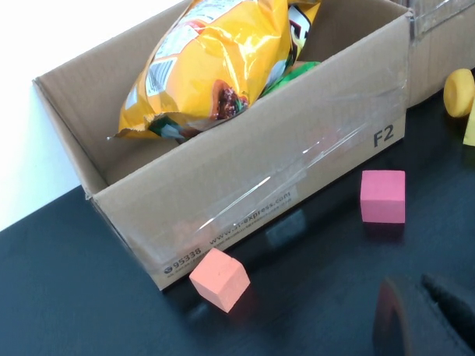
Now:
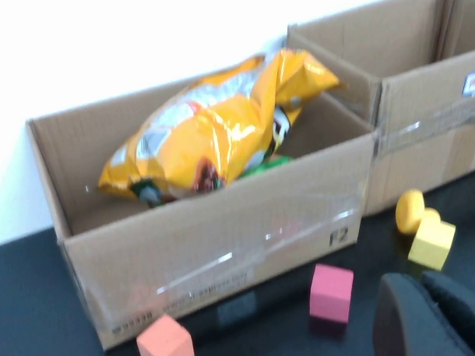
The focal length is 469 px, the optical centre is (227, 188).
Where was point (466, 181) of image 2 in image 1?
out of view
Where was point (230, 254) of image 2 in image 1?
[267, 177]
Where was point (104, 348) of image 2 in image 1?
[161, 289]
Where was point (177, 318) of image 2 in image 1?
[227, 249]
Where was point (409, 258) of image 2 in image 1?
[465, 143]
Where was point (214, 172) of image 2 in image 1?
[233, 94]
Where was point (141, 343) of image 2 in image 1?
[194, 279]
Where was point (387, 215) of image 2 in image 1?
[434, 102]
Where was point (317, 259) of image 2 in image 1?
[363, 163]
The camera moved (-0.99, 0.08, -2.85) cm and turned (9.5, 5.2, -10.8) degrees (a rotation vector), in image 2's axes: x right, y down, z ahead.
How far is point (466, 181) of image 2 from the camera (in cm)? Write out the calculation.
Same point in image 1: out of view, so can't triangulate
Depth by eye ≈ 63.7 cm
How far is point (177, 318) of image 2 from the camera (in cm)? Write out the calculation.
Same point in image 1: (227, 249)
Lens distortion: small
With the camera's turn undone = (227, 249) rotated by (-9.5, -5.2, 10.8) degrees = (164, 325)
Parallax in x = 164 − 177 = -13 px
Pixels from centre = 164 − 227 = -63 px
Depth = (focal length × move right − pixels from centre × move ahead) / parallax = (469 × (-0.99) − (-63) × (-2.85)) / (-13) = (-464.31 − 179.55) / (-13) = -643.86 / (-13) = 49.5 cm
